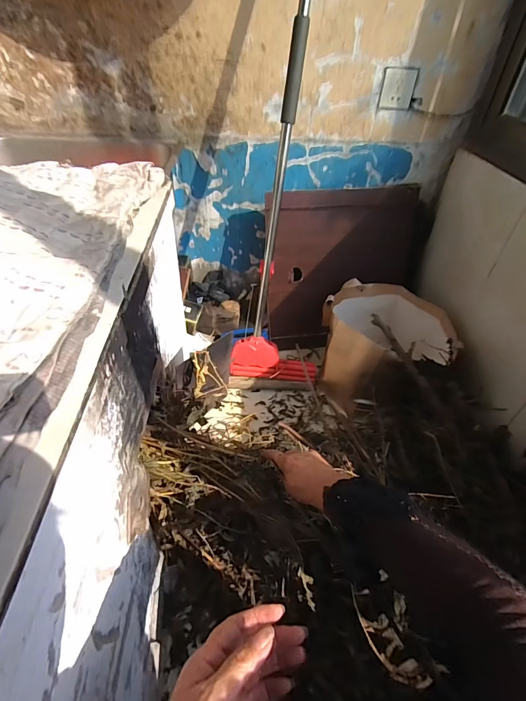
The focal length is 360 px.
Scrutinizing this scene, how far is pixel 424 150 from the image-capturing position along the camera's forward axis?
1080 mm

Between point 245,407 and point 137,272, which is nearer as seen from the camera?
point 137,272

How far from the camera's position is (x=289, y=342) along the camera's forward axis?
1.214 meters

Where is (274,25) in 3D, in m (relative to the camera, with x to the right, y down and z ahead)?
(0.028, -0.794, 0.869)

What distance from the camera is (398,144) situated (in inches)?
41.83

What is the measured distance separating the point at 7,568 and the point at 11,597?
0.68 inches

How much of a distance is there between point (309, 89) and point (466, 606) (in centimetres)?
114.4

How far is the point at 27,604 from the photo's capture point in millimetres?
235

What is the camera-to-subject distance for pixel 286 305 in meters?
1.192

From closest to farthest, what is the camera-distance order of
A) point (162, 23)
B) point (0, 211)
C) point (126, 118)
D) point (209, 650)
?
1. point (209, 650)
2. point (0, 211)
3. point (162, 23)
4. point (126, 118)

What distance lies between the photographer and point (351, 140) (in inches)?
41.22

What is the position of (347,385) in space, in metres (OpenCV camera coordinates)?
(0.239, 0.099, 1.006)

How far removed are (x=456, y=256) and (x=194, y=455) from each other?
0.953m

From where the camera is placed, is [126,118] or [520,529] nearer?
[520,529]

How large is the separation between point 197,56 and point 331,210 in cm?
54.0

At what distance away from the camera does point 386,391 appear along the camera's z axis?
938mm

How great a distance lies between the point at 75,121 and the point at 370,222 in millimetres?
917

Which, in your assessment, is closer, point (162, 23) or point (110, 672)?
point (110, 672)

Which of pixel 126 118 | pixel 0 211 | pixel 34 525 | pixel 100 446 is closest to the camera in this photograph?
pixel 34 525

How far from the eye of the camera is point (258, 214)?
1175mm

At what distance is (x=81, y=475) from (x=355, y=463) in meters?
0.606

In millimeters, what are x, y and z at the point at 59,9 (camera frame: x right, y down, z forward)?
(-485, -812, 846)

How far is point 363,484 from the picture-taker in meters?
0.437
